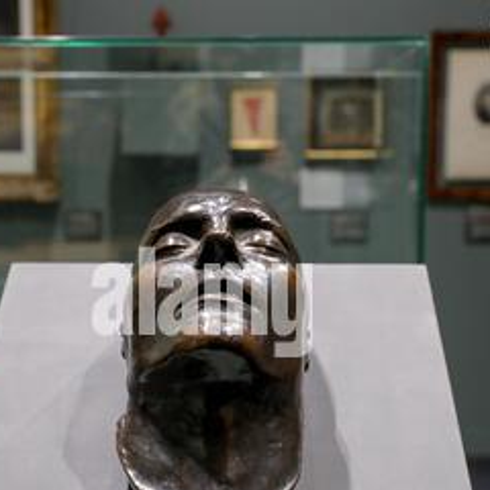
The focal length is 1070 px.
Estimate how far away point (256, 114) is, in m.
1.818
